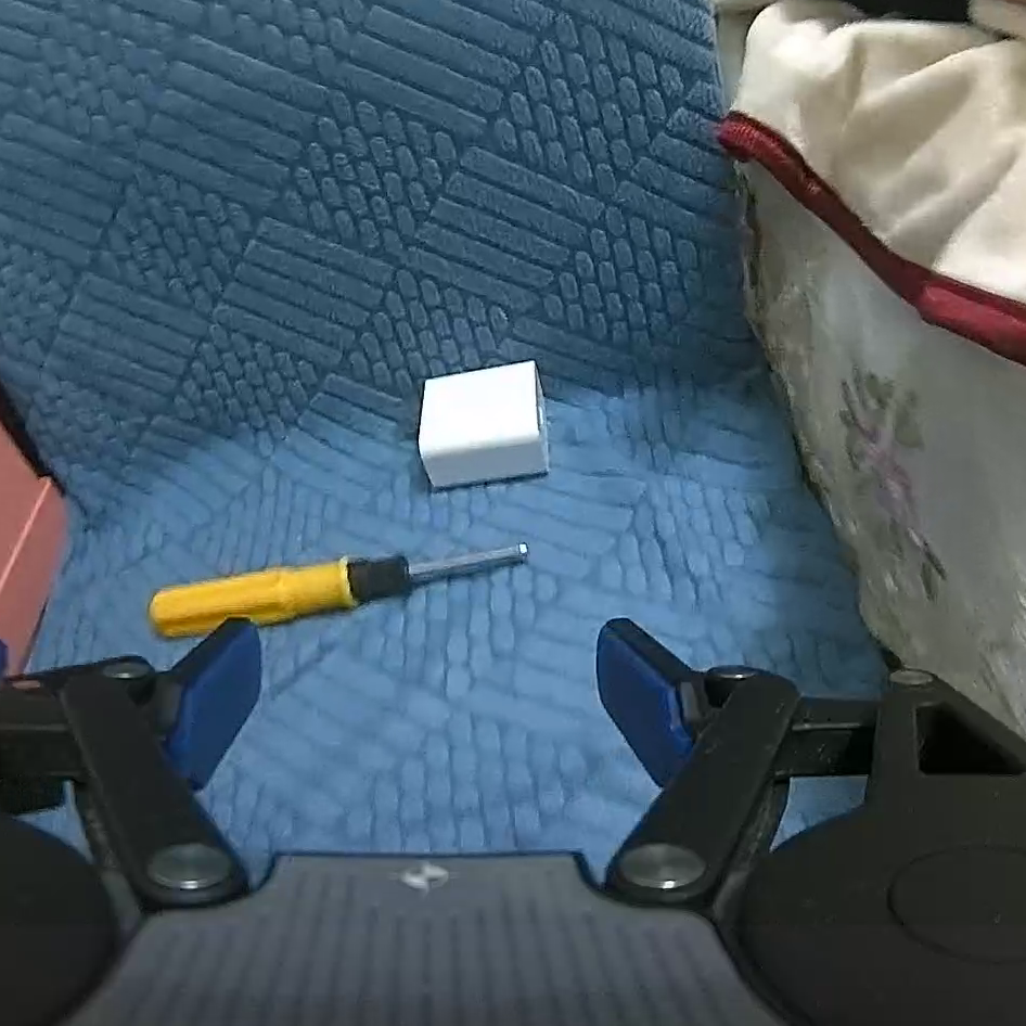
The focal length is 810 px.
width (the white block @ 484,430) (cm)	5
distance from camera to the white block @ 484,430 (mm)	340
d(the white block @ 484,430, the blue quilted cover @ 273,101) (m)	0.16
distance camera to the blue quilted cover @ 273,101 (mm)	298
